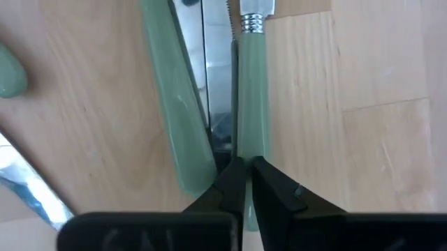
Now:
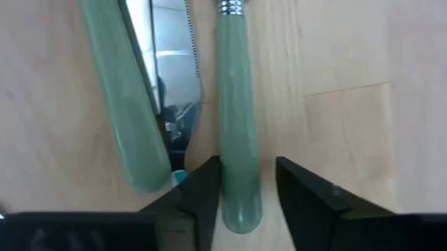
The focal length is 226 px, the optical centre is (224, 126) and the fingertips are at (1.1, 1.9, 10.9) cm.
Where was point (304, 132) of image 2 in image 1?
[341, 146]
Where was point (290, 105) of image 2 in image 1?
[328, 120]
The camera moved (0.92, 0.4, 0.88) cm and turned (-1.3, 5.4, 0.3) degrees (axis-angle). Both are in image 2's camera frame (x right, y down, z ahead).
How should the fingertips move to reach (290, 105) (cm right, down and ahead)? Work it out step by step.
Match in image 1: (328, 120)
Lens distortion: small
Corrected for the turn = (328, 120) rotated by (1.3, -5.4, -0.3) degrees = (303, 115)
Disparity in x = 303 − 290 = 13 px
Pixels from centre = 303 − 224 = 79 px
Depth = (focal length × move right − pixels from centre × move ahead) / disparity = (226 × 0.92 − 79 × 0.88) / 13 = (207.92 − 69.52) / 13 = 138.4 / 13 = 10.6 cm
Right of the camera = (x − centre x) × depth / focal length = (290 − 224) × 10.6 / 226 = 3.1 cm
Down from the camera = (y − centre y) × depth / focal length = (105 − 126) × 10.6 / 226 = -1.0 cm
From the fingertips = (right, down, depth) − fingertips = (3.1, -1.0, 10.6) − (1.1, 1.9, 10.9) = (2.0, -2.9, -0.3) cm
Is that point where the fingertips would close? no
